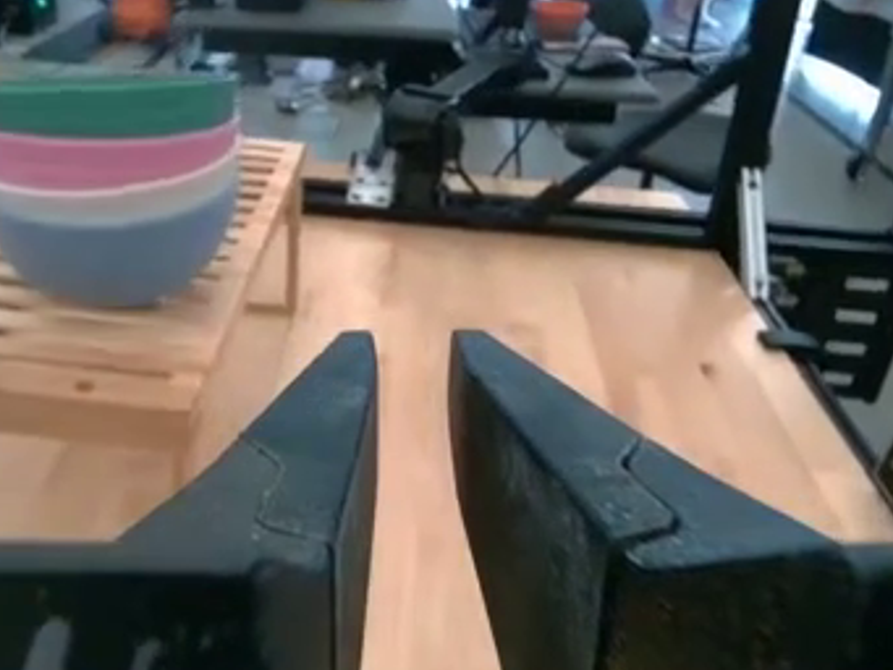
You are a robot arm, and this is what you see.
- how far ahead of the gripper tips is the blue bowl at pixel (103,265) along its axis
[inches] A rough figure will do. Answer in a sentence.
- Depth-wise, along the approach, the blue bowl at pixel (103,265) lies in front of the fingers by 12 inches.
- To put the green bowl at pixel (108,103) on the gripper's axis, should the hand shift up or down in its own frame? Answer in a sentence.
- In gripper coordinates, the vertical direction toward the green bowl at pixel (108,103) is down.
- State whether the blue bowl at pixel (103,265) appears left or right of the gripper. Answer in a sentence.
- Compared with the jaws, the blue bowl at pixel (103,265) is off to the left.
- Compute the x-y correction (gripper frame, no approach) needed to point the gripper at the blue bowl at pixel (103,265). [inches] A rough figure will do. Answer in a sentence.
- To line the gripper up with the blue bowl at pixel (103,265) in its own frame, it should move 5 inches to the left and 4 inches down.
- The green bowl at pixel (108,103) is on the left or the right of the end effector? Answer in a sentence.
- With respect to the fingers, the green bowl at pixel (108,103) is located on the left.
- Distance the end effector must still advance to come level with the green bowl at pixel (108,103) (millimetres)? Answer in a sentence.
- Along where the gripper points, the separation between its tips and the green bowl at pixel (108,103) is 300 millimetres.
